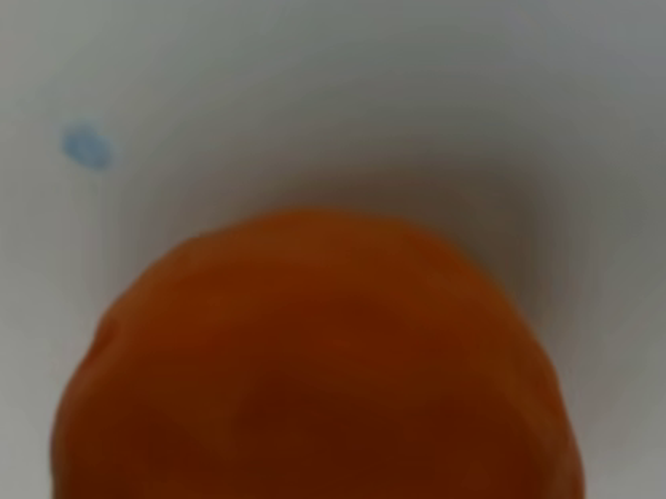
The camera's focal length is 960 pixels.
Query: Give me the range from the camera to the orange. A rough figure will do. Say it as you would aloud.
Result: Four inches.
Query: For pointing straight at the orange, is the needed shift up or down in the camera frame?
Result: Up.
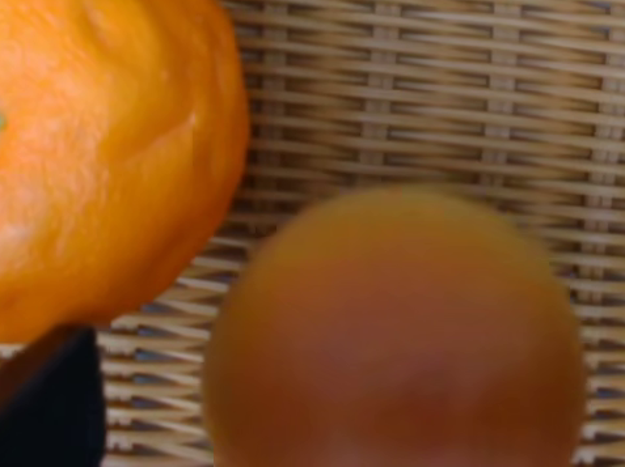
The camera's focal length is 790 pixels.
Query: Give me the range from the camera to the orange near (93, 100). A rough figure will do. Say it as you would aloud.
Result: Five inches.
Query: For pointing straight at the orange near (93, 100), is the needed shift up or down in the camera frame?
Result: Up.
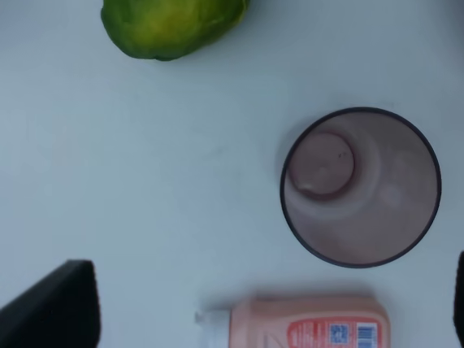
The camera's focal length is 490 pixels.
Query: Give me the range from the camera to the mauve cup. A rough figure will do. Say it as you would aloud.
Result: Twelve inches.
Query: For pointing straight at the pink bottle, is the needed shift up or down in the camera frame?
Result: Down.
